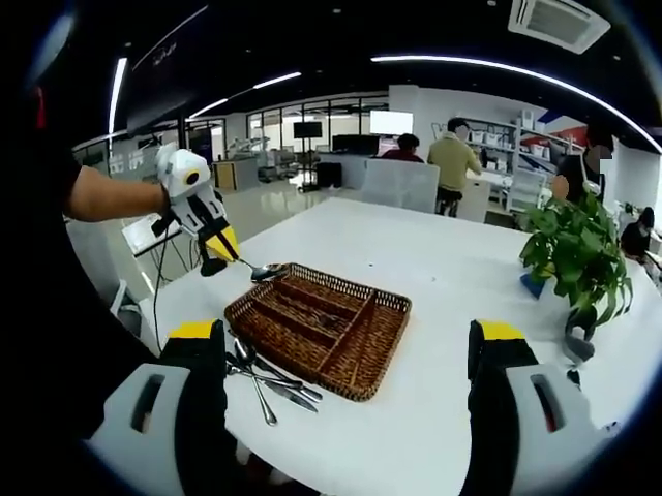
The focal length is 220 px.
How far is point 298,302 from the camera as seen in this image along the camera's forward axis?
516 mm

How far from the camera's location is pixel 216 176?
16.265ft

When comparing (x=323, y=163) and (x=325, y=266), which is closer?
(x=325, y=266)

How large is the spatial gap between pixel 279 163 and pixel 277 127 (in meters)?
1.223

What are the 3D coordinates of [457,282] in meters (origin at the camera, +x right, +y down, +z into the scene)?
(0.353, 0.162, 0.592)

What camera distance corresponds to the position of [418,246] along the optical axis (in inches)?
31.53

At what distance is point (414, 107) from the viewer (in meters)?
4.439

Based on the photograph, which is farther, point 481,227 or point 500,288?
point 481,227

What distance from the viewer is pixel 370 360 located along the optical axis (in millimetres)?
368

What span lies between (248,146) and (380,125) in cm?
398.0

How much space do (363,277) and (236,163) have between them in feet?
16.563

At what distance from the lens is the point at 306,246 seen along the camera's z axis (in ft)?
2.607

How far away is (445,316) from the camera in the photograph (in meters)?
0.479

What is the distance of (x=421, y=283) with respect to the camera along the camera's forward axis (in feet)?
1.966

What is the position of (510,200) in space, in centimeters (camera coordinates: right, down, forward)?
(202.0, -34.8, 205.0)

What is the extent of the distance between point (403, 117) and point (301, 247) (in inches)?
108.71

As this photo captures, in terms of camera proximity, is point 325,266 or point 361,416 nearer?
point 361,416

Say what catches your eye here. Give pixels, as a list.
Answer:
- brown wicker divided tray [321, 329]
